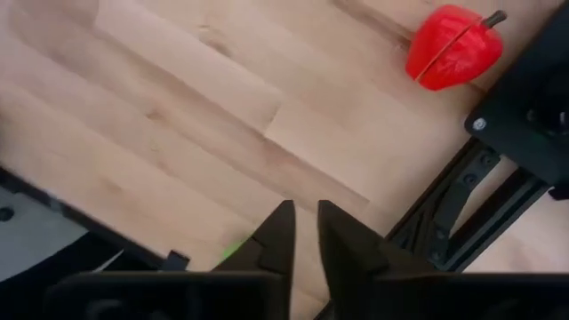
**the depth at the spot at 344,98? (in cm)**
25.6

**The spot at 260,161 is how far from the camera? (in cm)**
28.4

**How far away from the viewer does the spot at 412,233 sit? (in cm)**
27.2

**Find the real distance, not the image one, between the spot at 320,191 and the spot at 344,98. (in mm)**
92

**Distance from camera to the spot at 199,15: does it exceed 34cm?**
No

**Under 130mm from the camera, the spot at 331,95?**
No

